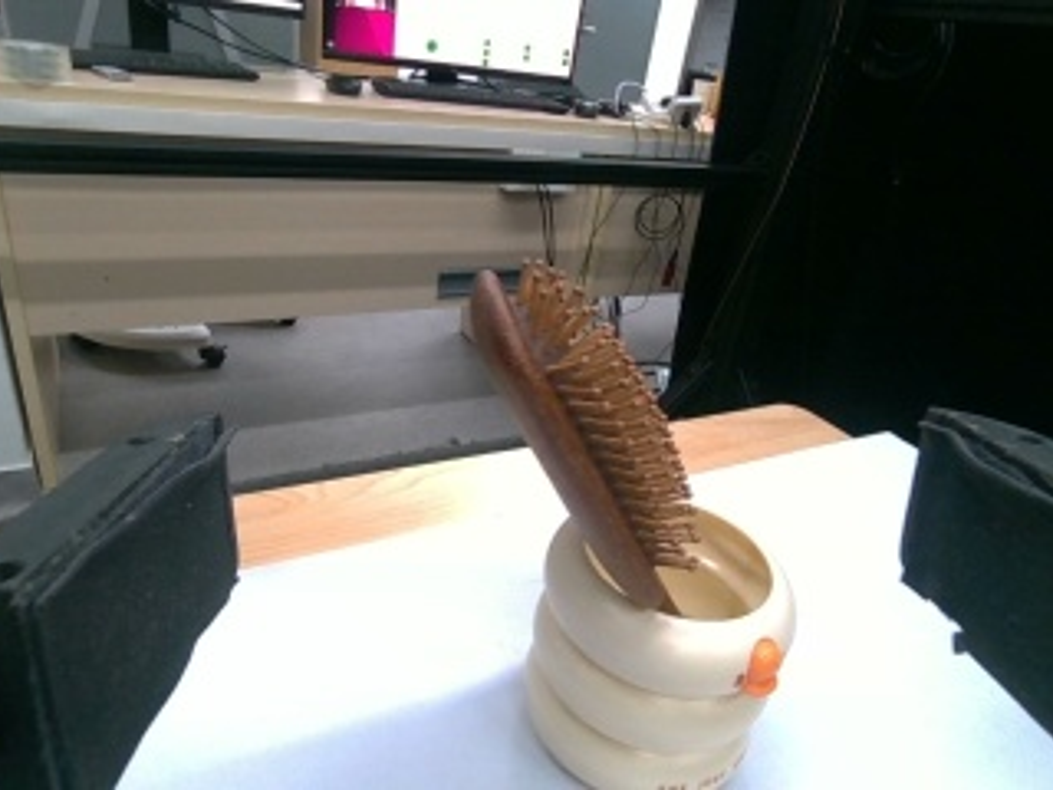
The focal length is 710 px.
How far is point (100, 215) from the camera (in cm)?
120.1
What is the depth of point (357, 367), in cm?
196.8
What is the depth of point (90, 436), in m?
1.512
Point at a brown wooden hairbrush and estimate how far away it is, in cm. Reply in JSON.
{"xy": [564, 373], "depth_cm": 20.8}
